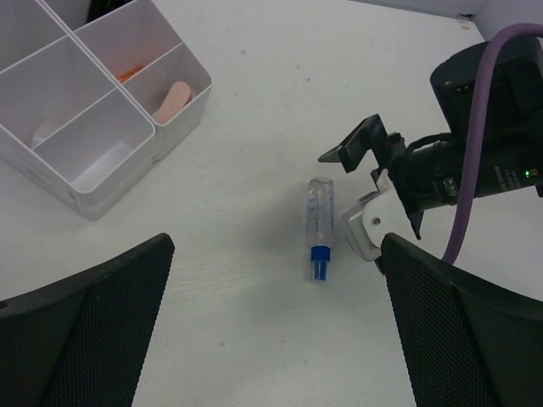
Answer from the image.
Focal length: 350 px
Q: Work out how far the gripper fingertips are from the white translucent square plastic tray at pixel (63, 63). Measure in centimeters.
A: Roughly 29.1 cm
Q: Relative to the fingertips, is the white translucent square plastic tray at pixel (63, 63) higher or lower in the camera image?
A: Higher
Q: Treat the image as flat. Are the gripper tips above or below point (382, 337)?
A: Above
